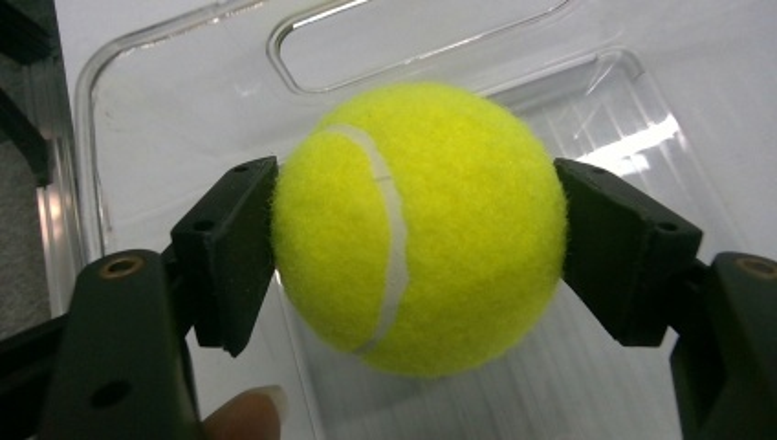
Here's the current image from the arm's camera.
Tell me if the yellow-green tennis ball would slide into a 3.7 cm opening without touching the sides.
No.
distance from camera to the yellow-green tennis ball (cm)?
The photo places the yellow-green tennis ball at a depth of 7.9 cm.
